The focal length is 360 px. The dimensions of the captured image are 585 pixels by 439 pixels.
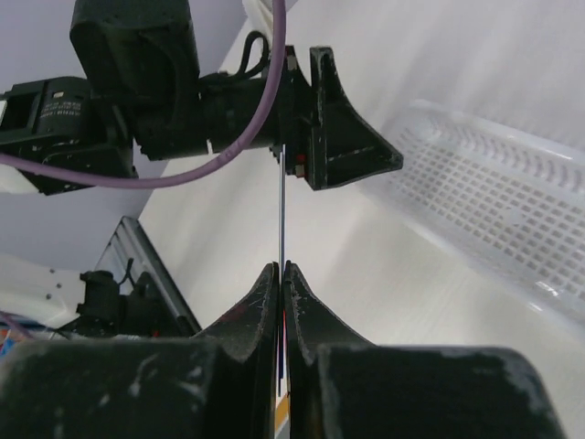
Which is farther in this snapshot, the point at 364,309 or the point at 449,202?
the point at 364,309

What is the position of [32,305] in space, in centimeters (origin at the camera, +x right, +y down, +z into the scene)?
(-31.9, 10.1, 43.5)

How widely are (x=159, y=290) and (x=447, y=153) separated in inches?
19.38

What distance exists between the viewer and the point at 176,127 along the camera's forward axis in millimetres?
262

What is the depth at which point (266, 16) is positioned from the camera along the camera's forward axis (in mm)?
257

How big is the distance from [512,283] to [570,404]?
87mm

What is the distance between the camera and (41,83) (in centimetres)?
26.0

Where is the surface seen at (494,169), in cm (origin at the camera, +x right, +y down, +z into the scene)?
(17.8, -4.7, 31.4)

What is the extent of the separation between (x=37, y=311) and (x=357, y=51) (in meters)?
0.53

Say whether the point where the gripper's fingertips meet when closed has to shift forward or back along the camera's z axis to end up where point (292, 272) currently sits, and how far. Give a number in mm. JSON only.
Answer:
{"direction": "back", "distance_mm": 19}

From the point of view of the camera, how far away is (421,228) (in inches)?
11.90

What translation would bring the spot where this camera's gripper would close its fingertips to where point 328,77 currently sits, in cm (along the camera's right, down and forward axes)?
(2.8, -11.9, 9.4)

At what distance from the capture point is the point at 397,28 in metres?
0.44

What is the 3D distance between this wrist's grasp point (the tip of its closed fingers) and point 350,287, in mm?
242

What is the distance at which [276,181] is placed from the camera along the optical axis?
50.2cm

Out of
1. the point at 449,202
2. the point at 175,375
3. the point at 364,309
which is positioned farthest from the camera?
the point at 364,309

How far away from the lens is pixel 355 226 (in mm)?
396

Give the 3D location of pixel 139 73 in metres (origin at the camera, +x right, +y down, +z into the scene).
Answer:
(-0.095, -0.093, 0.222)

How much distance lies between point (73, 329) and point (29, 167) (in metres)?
0.33

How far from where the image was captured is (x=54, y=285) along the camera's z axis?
1.508 ft

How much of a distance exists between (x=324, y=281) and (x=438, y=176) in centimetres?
16.4

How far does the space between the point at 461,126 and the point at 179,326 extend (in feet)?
1.50

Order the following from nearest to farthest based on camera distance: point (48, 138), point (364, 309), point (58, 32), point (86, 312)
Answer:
point (48, 138)
point (364, 309)
point (86, 312)
point (58, 32)

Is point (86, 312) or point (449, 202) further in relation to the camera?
point (86, 312)

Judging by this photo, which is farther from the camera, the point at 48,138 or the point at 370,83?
the point at 370,83

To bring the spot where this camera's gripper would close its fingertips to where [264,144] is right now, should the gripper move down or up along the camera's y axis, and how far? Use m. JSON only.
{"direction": "up", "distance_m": 0.082}

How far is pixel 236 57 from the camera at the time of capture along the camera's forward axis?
0.69m
